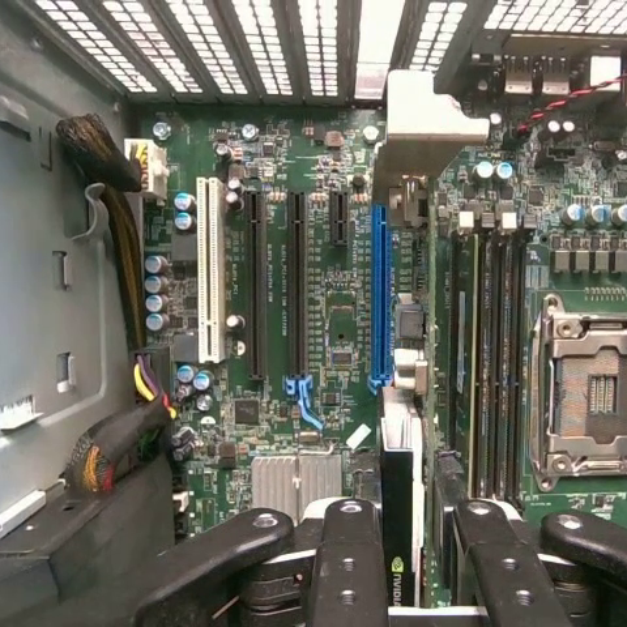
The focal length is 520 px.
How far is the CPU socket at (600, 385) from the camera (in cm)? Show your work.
Actual span ≈ 8.4 cm
Opposite edges: (599, 474), (601, 313)
Apparent span = sqrt((601 - 599)^2 + (474 - 313)^2) = 161 px
Distance from the camera = focal length * actual span / apparent span = 520 * 8.4 / 161 = 27.1 cm
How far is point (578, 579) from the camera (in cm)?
9.5
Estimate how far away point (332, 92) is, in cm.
23.2
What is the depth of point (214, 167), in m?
0.247
